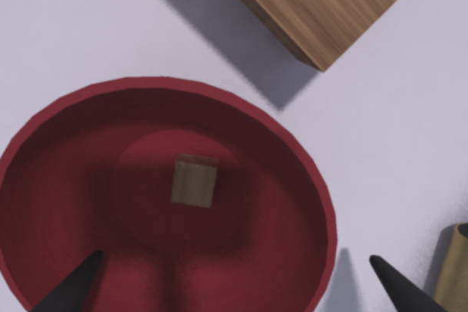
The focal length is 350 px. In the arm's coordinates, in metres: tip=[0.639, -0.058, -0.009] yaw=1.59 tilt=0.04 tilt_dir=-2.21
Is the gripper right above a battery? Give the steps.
Battery: pixel (455, 276)
Spot straight below the gripper: (236, 228)
Error right in the image: about 0.099 m
Error up in the image: about -0.015 m
Image right, in the arm's axes = (cos(yaw), sin(yaw)) = (cos(1.59), sin(1.59)) = (-0.019, 1.000)
Image up, in the arm's axes = (-sin(yaw), cos(yaw)) = (-1.000, -0.019)
Move = error right * image right + error up * image up = 0.099 * (-0.019, 1.000) + (-0.015) * (-1.000, -0.019) = (0.013, 0.099) m
New position = tip + move = (0.639, -0.058) + (0.013, 0.099) = (0.652, 0.041) m
Length of the move = sqrt(0.013^2 + 0.099^2) = 0.100 m
Lined up (within 0.02 m)? 0.100 >= 0.02, so no
